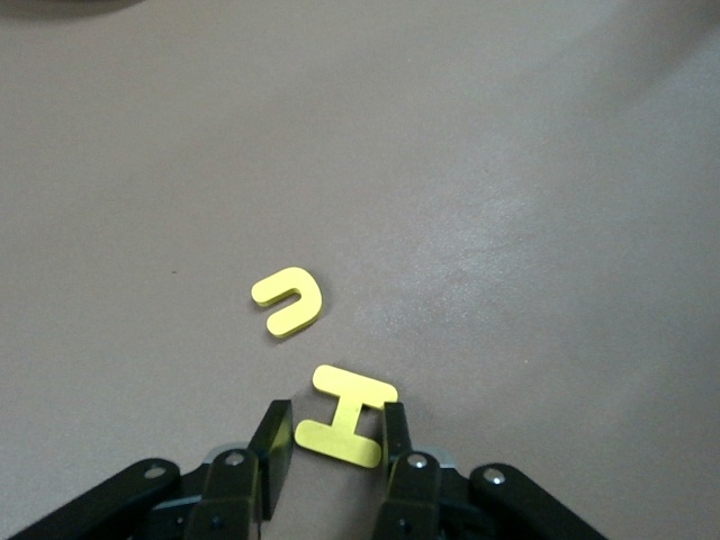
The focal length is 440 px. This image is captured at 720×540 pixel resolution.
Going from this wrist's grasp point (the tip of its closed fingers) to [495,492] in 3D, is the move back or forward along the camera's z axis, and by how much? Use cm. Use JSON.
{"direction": "back", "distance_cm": 6.1}

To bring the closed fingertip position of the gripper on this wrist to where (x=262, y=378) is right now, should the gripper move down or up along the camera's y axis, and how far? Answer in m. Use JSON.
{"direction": "up", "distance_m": 0.023}

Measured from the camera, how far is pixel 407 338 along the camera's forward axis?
0.17 meters

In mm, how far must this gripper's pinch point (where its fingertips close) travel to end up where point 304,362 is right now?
31

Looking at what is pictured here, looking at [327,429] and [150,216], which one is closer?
[327,429]

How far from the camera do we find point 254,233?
0.18 m

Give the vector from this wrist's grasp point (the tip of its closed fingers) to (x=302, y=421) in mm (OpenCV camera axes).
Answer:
(-11, -10, -10)

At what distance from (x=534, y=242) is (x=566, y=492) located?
0.10 meters

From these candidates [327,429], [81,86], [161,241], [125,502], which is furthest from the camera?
[81,86]

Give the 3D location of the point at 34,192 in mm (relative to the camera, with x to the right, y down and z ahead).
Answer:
(-143, -36, 188)

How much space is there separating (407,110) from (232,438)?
163mm

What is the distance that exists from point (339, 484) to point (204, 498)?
0.07m

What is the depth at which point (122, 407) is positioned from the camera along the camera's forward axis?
160 mm

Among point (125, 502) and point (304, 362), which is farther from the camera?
point (304, 362)

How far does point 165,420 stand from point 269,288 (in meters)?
0.06

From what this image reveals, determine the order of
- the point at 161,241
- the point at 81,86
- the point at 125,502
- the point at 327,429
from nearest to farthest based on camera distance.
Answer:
the point at 125,502 < the point at 327,429 < the point at 161,241 < the point at 81,86

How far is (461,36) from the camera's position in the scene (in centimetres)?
22.7

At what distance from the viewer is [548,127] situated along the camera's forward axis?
209mm

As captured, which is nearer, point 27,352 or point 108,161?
point 27,352

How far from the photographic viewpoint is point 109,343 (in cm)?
16.8

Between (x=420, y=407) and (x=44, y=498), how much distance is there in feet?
0.44

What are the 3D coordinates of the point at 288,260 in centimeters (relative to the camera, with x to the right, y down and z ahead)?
(-3.1, -0.6, 18.2)

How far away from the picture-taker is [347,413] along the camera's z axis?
155 millimetres

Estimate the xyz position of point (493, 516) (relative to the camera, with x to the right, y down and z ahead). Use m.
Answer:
(0.031, 0.057, 0.102)

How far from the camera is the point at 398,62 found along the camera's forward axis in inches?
8.64

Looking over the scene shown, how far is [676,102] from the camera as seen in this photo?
217 mm

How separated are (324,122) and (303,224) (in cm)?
5.4
